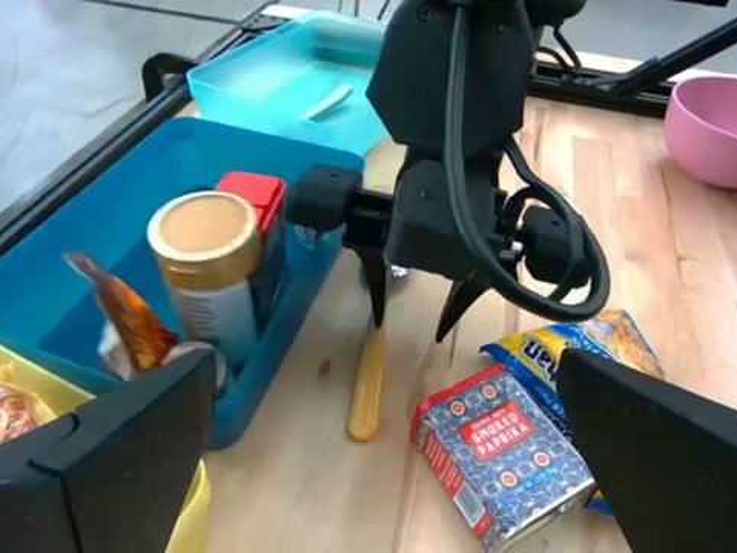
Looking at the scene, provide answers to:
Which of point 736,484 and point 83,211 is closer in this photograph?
point 736,484

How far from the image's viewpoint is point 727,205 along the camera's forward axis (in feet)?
1.699

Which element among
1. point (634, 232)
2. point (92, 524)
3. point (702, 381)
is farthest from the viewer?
point (634, 232)

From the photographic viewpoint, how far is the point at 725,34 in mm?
566

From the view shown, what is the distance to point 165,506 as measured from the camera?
0.266 ft

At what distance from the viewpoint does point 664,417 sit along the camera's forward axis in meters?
0.078

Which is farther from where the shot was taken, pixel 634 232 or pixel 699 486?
pixel 634 232

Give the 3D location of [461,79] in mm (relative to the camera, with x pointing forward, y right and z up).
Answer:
(193, 35, 76)

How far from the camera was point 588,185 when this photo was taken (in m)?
0.526

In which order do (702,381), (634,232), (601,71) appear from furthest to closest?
(601,71), (634,232), (702,381)

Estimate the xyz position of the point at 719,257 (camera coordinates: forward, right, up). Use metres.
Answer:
(0.459, 0.316, 0.017)

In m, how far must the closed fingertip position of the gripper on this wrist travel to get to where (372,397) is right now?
0.225

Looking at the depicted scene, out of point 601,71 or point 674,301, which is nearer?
point 674,301

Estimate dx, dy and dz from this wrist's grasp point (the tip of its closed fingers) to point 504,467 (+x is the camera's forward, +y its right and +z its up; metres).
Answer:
(0.151, 0.065, -0.079)

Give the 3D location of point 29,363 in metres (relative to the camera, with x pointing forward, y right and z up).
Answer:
(0.240, -0.170, -0.044)

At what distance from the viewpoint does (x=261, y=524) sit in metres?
0.272

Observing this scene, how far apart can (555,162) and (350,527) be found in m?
0.439

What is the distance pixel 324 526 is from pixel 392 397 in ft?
0.305

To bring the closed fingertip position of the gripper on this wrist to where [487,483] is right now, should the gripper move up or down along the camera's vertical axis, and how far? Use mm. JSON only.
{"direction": "down", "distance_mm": 85}

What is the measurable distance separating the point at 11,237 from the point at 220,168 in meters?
0.182

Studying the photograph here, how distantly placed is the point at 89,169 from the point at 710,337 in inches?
21.99

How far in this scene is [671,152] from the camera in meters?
0.545

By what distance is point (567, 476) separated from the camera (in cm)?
25.7

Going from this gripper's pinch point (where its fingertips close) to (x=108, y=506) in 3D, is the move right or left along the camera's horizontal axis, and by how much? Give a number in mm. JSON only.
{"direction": "left", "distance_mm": 40}

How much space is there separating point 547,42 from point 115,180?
2.159ft

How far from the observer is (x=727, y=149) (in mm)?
482

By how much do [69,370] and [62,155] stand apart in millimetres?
2254
